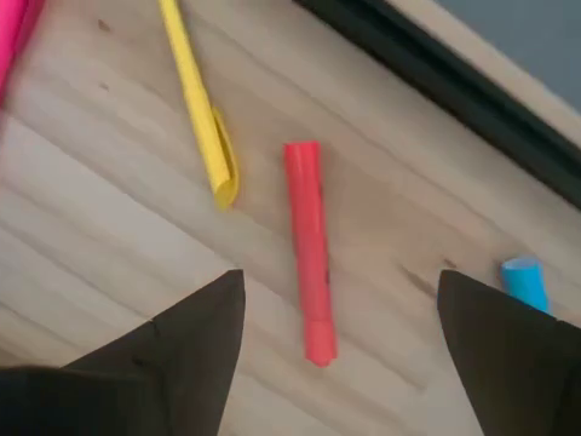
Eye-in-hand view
[INFO] point <455, 328> distance to camera: 9 centimetres
[INFO] estimated 3D distance, point <470, 141> to the red marker @ <309, 285>: 12 centimetres
[INFO] the red marker @ <309, 285> depth: 21 centimetres
[INFO] viewer distance to the black frame rail @ <505, 121>: 19 centimetres
[INFO] point <534, 144> / the black frame rail @ <505, 121> distance: 2 centimetres
